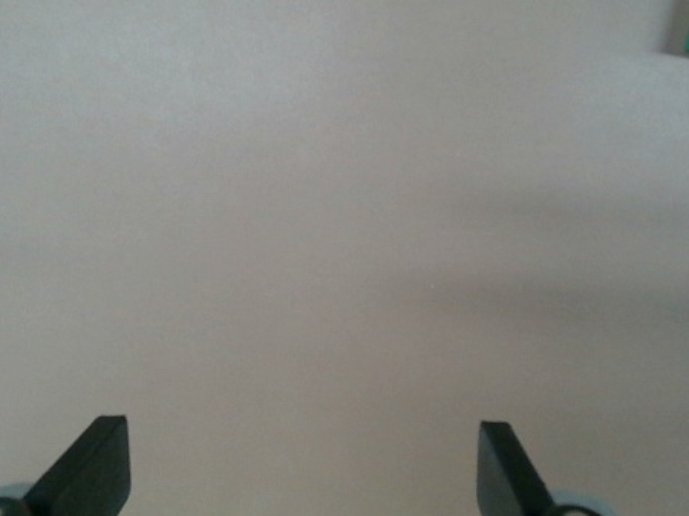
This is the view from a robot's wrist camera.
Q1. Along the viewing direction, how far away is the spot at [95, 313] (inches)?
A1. 25.3 in from the camera.

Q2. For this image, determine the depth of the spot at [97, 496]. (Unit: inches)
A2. 5.3 in from the camera.

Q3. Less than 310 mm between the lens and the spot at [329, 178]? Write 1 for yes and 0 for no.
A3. 0

